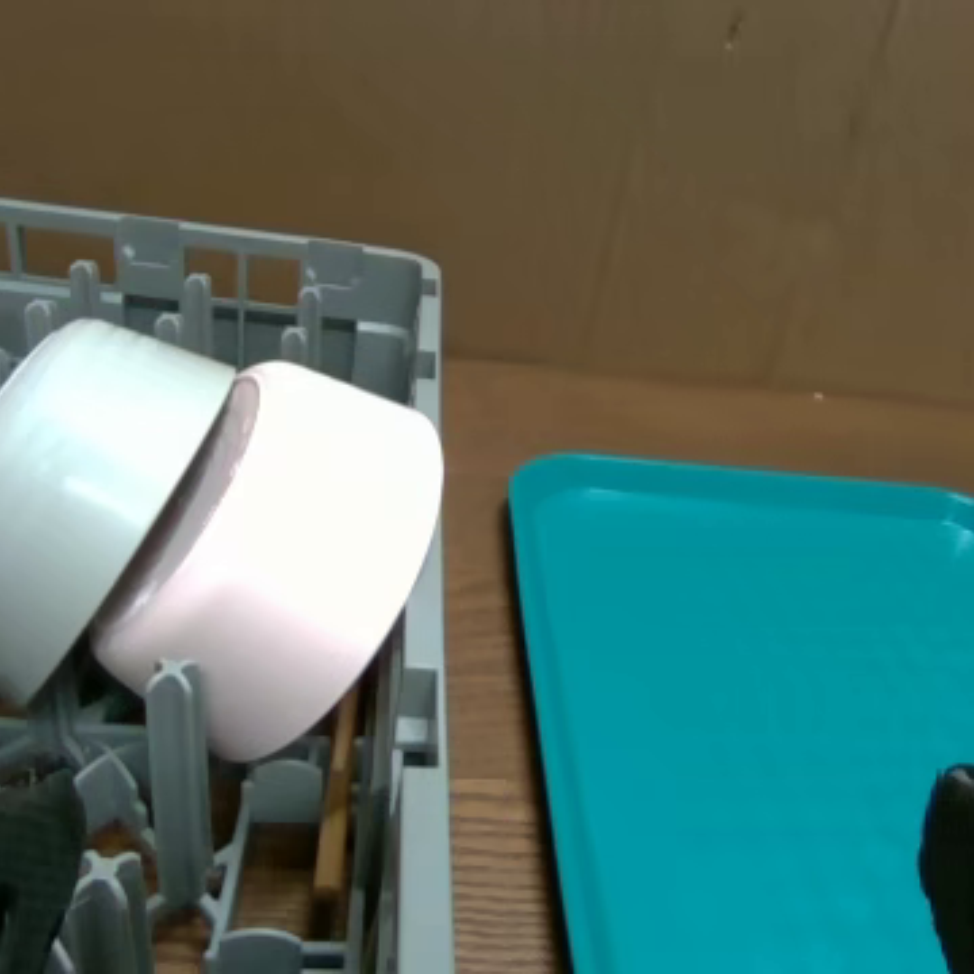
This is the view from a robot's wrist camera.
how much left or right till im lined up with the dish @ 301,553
0.050 m to the left
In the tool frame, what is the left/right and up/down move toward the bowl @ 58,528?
0.107 m to the left, then 0.029 m down
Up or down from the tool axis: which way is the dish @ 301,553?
down
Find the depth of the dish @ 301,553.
about 0.218 m
